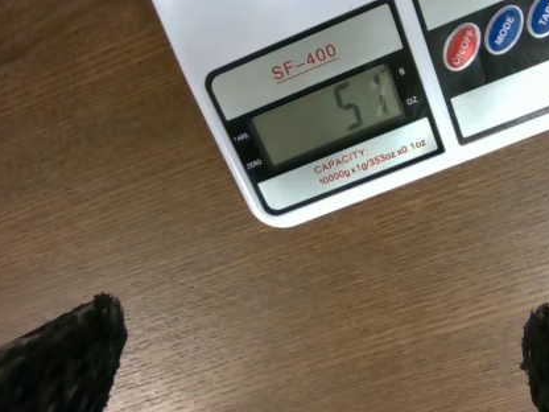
How much lateral travel brings the tool tip in line with the scale at pixel column 386, row 54?

right by 0.019 m

Is the scale at pixel column 386, row 54 beyond where the jaws end up after a 0.03 m advance along their pointing direction? Yes or no?

yes

Homework: in the wrist camera image, how far above or below the gripper axis is the scale at pixel column 386, row 54?

up by 0.045 m

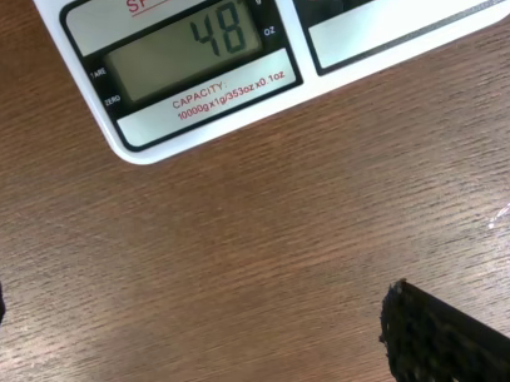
How much lateral travel brings the tool tip in line with the scale at pixel column 212, row 25?

right by 0.005 m

Is the scale at pixel column 212, row 25 beyond where the jaws end up after a 0.05 m advance along their pointing direction? Yes or no?

yes

Homework: in the wrist camera image, how far above or below the gripper axis is the scale at pixel column 212, row 25?

up by 0.052 m

